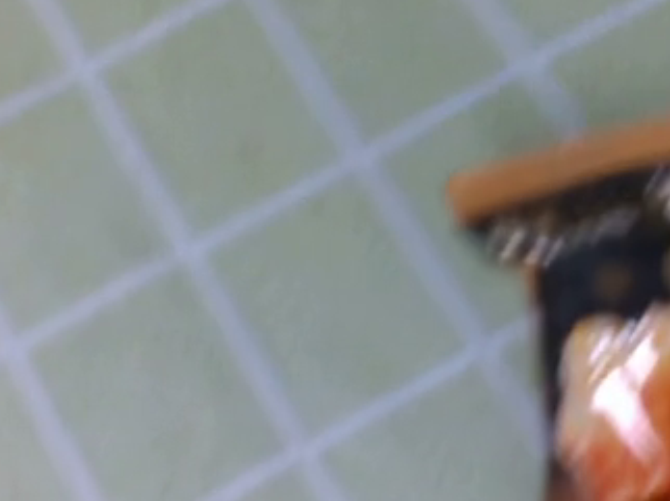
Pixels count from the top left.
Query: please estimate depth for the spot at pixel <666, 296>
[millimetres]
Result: Roughly 215 mm.
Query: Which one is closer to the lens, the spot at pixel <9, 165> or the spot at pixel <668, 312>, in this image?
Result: The spot at pixel <668, 312>.
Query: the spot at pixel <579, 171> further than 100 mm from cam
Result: Yes.
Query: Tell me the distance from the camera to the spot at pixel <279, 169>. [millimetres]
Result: Roughly 257 mm.
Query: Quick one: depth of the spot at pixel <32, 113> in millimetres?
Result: Roughly 269 mm.
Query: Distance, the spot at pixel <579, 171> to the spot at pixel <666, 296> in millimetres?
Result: Roughly 29 mm.
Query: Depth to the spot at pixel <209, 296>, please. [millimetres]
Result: Roughly 249 mm.
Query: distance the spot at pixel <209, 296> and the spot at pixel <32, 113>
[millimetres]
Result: Roughly 57 mm.
